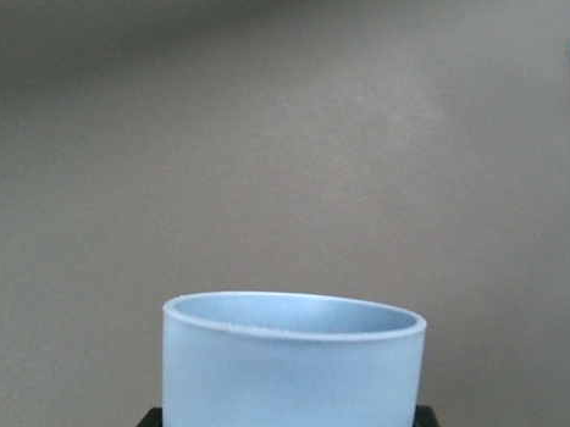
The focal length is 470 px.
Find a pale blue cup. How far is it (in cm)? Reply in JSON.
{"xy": [291, 389], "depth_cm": 10.4}
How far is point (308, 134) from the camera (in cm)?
43.3
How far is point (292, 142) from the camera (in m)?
0.427
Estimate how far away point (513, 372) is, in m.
0.432
